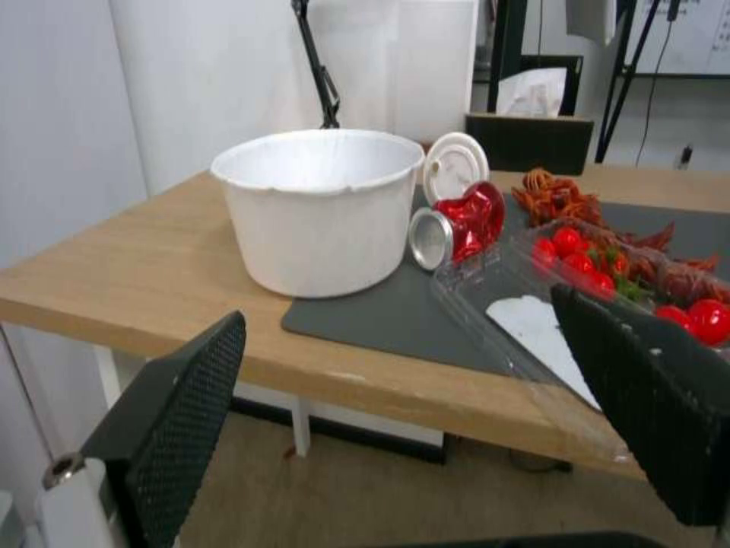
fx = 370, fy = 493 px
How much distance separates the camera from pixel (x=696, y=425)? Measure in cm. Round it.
7 cm
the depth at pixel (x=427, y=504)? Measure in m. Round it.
1.13 m
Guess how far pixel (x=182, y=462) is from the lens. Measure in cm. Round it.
8 cm
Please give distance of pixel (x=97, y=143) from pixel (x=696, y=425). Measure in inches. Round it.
48 in
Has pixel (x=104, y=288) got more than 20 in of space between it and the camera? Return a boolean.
false
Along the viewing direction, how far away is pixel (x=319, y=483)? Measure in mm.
1159 mm
